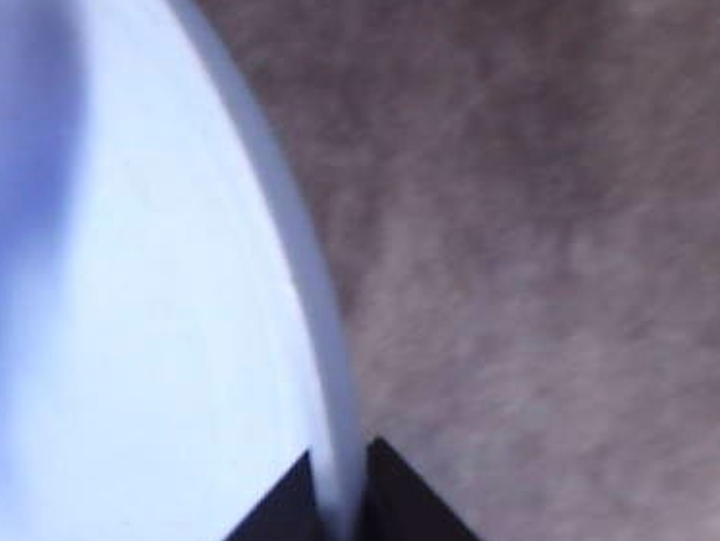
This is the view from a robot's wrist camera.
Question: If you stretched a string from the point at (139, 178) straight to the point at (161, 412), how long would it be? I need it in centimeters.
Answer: Roughly 4.0 cm.

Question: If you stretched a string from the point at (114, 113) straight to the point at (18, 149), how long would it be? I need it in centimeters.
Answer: Roughly 3.2 cm.

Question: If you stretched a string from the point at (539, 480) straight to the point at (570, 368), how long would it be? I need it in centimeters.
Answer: Roughly 2.6 cm.

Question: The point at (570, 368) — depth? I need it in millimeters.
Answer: 193 mm from the camera.

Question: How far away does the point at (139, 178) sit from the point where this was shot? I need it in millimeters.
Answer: It's about 142 mm away.

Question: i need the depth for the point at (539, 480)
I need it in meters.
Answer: 0.197 m from the camera.

